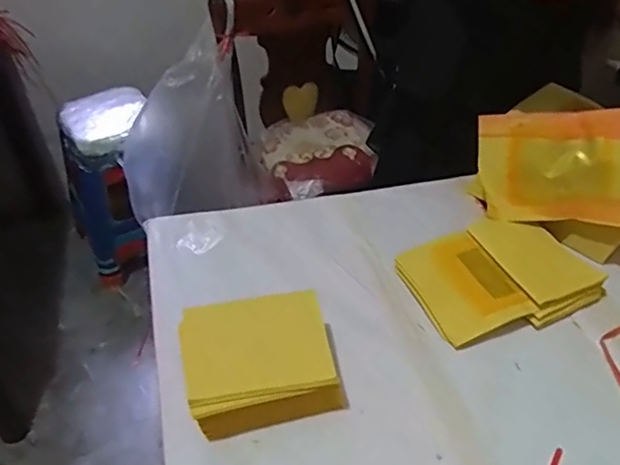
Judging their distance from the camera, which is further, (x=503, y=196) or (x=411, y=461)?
(x=503, y=196)

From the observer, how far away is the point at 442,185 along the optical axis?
0.957 meters

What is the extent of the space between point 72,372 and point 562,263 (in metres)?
1.431

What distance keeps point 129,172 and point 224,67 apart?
424mm

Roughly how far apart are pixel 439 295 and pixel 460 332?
2.33 inches

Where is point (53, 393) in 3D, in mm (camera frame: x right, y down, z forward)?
(-747, 468, 1588)

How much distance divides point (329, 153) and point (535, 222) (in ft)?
2.281

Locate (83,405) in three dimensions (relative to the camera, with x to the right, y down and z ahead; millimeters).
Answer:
(-659, 502, 1587)

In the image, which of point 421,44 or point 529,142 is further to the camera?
point 421,44

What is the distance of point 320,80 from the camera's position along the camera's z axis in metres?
1.583

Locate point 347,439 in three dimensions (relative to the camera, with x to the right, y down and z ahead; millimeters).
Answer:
(42, 227, 600)

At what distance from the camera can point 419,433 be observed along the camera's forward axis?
0.604 metres

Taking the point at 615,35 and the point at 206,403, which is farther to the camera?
the point at 615,35

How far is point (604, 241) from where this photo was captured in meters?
0.810

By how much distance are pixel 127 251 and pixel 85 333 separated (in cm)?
32.1

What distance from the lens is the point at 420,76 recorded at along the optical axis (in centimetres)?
109.5

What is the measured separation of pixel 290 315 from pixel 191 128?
0.941 metres

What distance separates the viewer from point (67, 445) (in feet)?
4.975

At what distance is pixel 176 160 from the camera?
1479 millimetres

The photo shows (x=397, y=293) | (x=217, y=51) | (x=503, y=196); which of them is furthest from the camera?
(x=217, y=51)

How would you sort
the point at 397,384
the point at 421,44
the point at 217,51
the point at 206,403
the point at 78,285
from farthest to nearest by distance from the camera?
the point at 78,285 > the point at 217,51 > the point at 421,44 > the point at 397,384 > the point at 206,403

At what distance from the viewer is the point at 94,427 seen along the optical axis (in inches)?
61.12

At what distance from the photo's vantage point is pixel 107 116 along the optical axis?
1755mm
